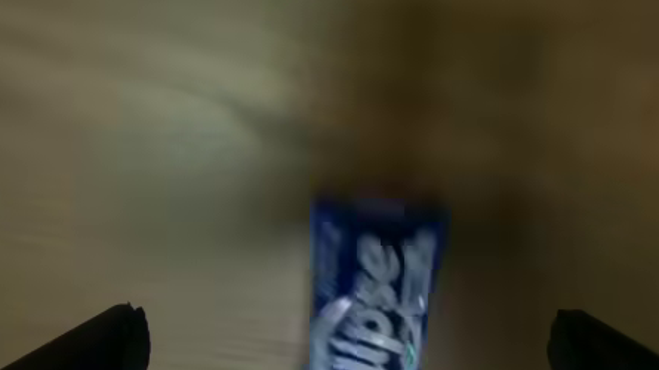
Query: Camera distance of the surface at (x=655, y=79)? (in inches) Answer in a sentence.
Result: Relative to the camera, the surface at (x=655, y=79) sits at a depth of 6.5 inches.
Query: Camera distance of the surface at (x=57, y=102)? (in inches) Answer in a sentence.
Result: Relative to the camera, the surface at (x=57, y=102) sits at a depth of 7.0 inches.
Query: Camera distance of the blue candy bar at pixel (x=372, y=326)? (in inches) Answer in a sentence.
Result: Relative to the camera, the blue candy bar at pixel (x=372, y=326) sits at a depth of 6.3 inches.
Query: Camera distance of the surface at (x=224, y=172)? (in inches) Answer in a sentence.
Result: Relative to the camera, the surface at (x=224, y=172) sits at a depth of 7.0 inches.
